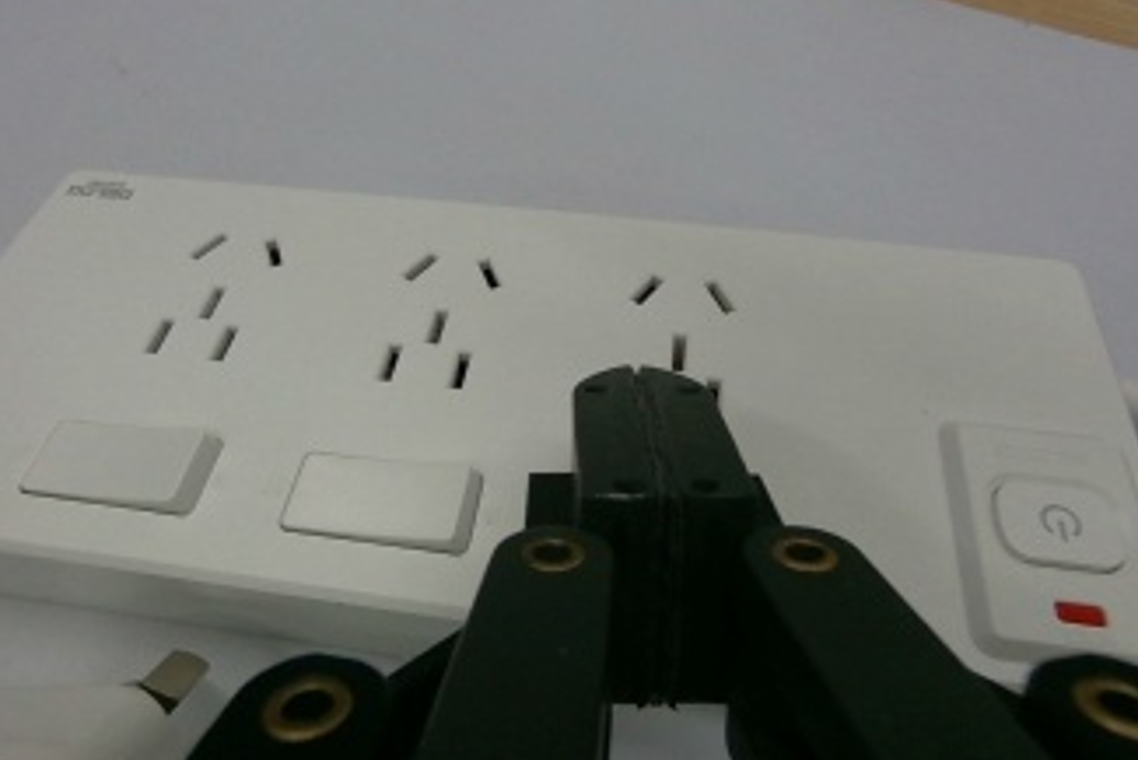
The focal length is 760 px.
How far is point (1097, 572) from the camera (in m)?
0.11
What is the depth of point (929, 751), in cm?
4.7
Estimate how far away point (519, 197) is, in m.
0.20
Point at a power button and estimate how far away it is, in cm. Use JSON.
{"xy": [1059, 523], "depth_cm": 11.4}
